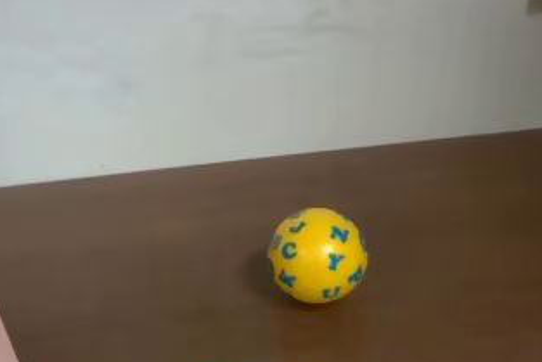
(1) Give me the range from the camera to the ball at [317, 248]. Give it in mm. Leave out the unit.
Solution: 356
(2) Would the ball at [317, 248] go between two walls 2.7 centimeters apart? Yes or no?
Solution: No.
